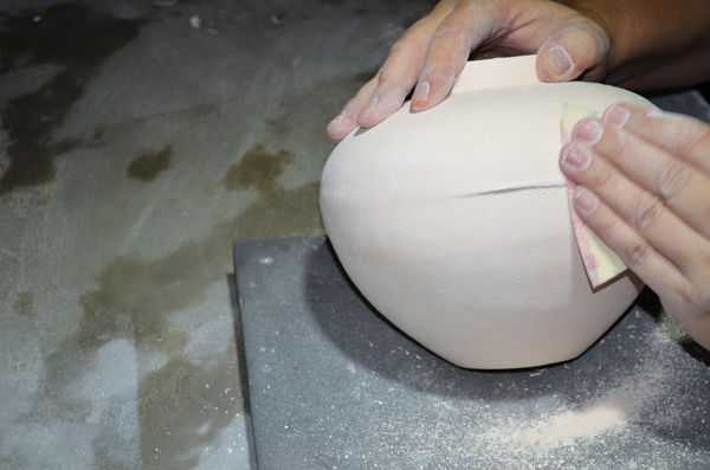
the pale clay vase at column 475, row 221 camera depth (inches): 19.0
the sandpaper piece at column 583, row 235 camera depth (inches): 18.9
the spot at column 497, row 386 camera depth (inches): 21.8
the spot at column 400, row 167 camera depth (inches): 19.6
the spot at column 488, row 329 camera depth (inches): 20.3
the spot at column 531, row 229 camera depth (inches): 18.9
